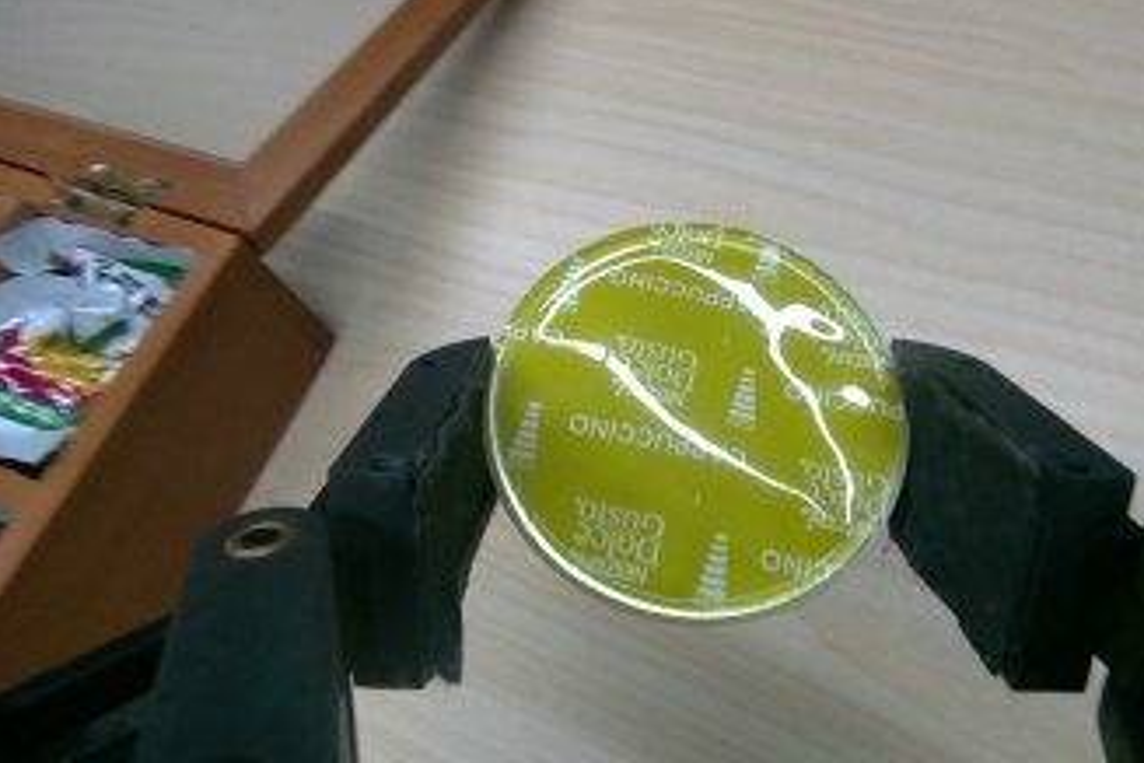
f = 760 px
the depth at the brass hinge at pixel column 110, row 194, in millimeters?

184 millimeters.

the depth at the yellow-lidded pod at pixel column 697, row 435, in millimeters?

82 millimeters.

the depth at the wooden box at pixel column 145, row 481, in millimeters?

165 millimeters.

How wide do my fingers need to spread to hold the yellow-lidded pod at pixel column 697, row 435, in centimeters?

About 4.5 centimeters.

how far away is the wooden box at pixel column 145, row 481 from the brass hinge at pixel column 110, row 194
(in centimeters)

Estimated: 7.2 centimeters.

